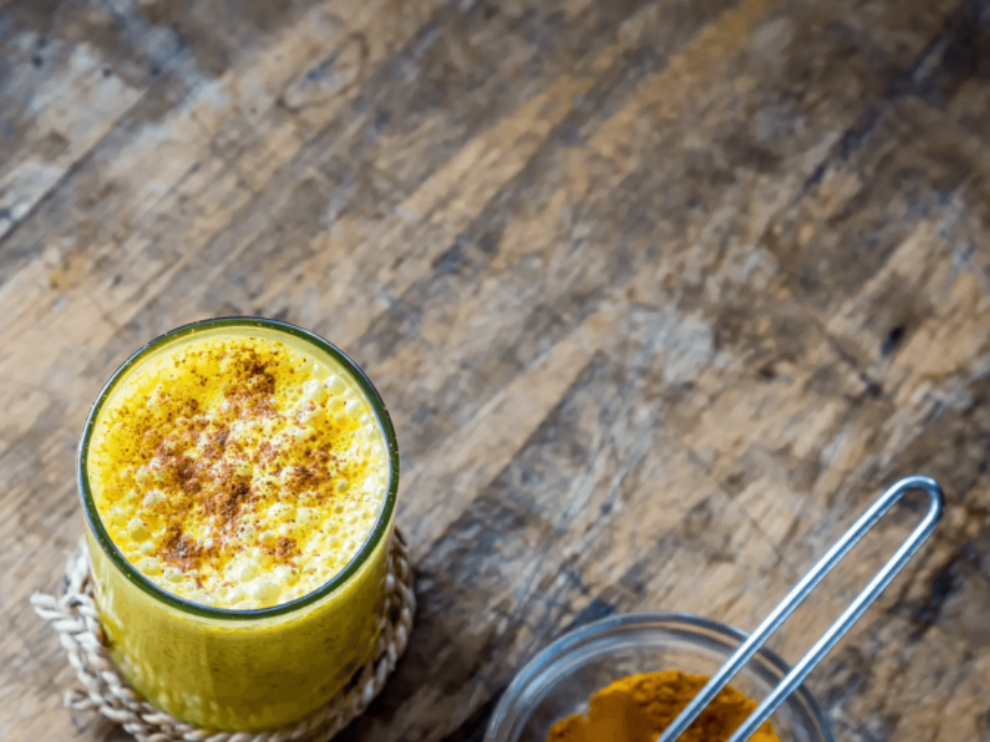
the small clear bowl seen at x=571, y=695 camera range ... 22.3 inches.
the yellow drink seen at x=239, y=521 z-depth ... 19.4 inches.
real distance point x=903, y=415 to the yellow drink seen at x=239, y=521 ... 8.0 inches.
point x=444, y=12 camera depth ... 23.6 inches.
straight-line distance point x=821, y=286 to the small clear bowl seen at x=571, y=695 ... 5.3 inches.
